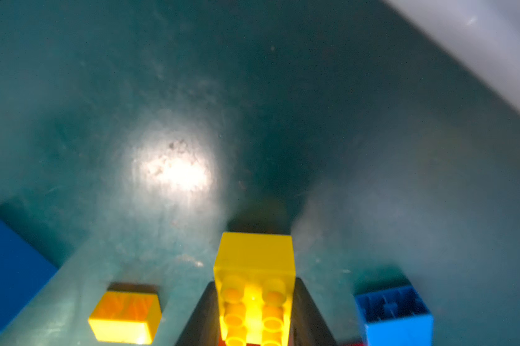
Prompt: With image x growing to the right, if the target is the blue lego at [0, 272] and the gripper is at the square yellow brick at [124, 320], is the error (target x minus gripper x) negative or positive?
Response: negative

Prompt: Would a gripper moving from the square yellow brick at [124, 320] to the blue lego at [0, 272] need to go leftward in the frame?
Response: yes

